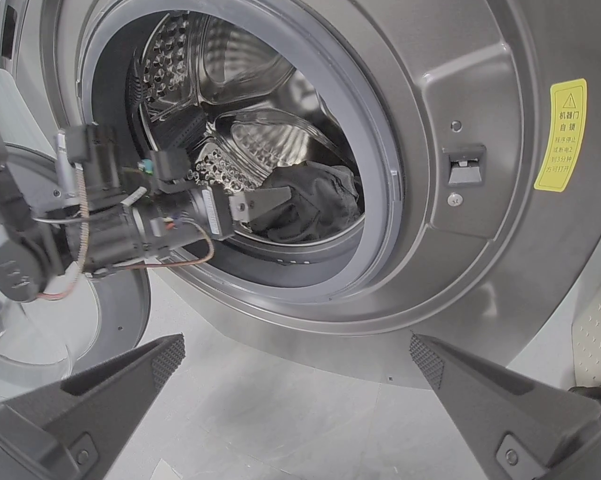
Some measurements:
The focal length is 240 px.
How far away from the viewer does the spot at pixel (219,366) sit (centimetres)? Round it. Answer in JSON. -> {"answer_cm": 58}
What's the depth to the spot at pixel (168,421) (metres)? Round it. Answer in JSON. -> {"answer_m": 0.50}
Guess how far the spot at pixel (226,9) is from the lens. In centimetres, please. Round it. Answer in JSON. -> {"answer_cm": 8}
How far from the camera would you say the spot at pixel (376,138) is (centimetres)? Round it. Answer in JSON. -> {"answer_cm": 11}
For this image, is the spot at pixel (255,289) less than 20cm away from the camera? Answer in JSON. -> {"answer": false}
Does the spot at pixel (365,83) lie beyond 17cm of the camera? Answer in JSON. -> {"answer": false}
